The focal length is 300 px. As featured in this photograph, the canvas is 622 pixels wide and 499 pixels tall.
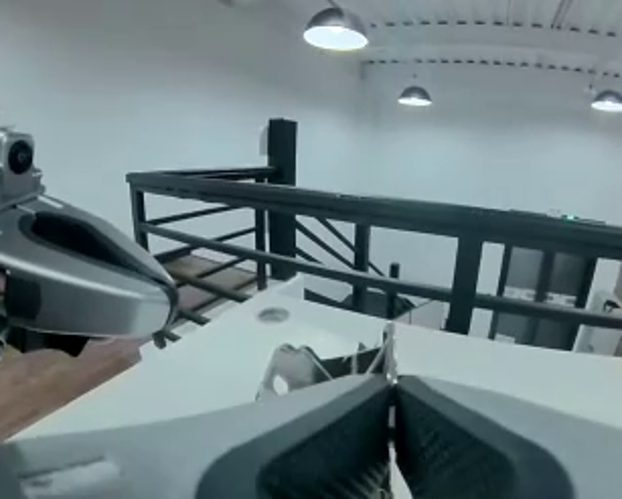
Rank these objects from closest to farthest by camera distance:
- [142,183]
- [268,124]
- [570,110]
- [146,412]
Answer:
[146,412] → [142,183] → [268,124] → [570,110]

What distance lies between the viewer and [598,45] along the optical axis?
2212 millimetres

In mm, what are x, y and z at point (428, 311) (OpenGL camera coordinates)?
(1966, -1100, -4958)

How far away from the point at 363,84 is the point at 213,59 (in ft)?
12.174

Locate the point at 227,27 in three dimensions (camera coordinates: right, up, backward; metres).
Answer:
(-1.063, 2.423, -3.015)

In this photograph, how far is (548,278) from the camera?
4881 millimetres

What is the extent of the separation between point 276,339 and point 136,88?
9.640ft

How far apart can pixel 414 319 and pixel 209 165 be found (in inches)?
147.42

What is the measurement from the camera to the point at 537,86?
3958 mm

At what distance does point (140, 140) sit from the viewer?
2.718 m

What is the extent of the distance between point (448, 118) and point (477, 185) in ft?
4.674

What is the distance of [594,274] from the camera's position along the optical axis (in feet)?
14.507

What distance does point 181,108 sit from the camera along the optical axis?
294.7cm

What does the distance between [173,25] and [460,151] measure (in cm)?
496.1

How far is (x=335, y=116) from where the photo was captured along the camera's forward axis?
517.6 cm

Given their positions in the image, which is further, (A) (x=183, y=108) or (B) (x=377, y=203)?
(A) (x=183, y=108)

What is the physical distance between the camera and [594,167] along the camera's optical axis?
3810 millimetres

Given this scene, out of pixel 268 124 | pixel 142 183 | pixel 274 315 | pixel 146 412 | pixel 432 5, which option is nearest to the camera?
pixel 146 412

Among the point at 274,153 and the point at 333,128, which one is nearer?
the point at 274,153

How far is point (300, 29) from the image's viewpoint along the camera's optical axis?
390.1cm

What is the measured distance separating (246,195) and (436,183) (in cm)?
535.5

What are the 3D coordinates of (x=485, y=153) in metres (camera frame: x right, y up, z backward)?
(3.180, 1.794, -4.865)

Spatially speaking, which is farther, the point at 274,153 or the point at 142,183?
the point at 274,153
